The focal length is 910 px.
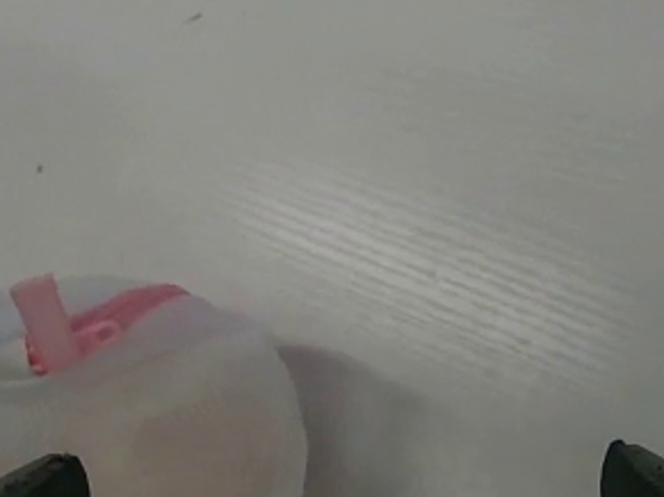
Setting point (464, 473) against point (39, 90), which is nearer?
point (464, 473)

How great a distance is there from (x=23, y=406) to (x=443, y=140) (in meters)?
0.17

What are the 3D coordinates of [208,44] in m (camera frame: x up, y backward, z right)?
(0.083, -0.386, -0.050)

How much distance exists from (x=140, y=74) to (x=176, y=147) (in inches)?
1.60

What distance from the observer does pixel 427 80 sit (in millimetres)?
338

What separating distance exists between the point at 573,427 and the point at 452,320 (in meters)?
0.06

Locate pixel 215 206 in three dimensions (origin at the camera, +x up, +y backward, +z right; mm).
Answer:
(16, -367, -46)

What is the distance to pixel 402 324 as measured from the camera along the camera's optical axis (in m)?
0.32

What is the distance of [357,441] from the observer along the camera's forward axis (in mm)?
320

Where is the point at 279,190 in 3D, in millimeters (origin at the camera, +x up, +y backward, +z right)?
(22, -356, -20)

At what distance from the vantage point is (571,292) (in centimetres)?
29.8

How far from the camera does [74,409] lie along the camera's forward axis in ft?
0.83

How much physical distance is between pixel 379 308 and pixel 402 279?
0.01m

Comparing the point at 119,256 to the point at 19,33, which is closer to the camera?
the point at 119,256

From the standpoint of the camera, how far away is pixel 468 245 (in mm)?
318

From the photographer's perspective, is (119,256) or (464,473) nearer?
(464,473)

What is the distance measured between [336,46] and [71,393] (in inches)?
6.95

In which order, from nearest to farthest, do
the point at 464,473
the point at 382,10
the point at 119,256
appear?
the point at 464,473, the point at 382,10, the point at 119,256

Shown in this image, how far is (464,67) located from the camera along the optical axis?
333 mm

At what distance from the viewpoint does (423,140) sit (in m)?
0.33

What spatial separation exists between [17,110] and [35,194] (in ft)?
0.14

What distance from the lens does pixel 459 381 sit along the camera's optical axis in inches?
12.13

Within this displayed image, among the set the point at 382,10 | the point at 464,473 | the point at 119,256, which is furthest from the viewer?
the point at 119,256
